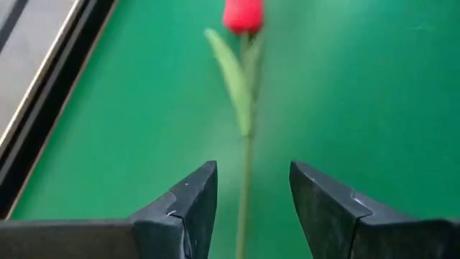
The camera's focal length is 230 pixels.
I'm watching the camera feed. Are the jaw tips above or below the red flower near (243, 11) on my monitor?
The jaw tips appear below the red flower near (243, 11) in the frame.
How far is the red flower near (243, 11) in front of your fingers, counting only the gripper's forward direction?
Around 0.162m forward.
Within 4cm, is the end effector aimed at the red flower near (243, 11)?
no
